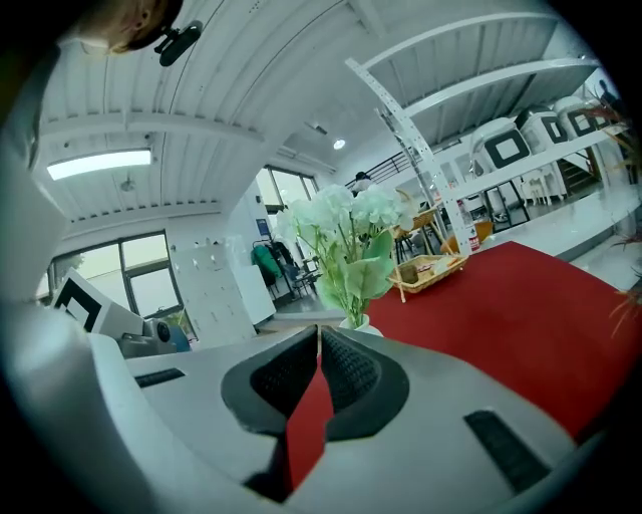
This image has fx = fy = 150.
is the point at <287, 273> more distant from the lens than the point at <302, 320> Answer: yep
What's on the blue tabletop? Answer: The tabletop is red, not blue; it holds flowers and a basket.
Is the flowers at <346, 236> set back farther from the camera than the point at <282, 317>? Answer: nope
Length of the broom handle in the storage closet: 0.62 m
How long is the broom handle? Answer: 0.62 m
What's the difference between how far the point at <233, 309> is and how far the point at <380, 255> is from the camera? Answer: about 6.8 feet
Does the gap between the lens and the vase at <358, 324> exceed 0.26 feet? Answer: yep
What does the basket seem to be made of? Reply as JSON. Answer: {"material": "wicker"}
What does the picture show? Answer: A fisheye view from a gripper facing pale flowers and a basket on a red surface, in a bright white room with large windows.
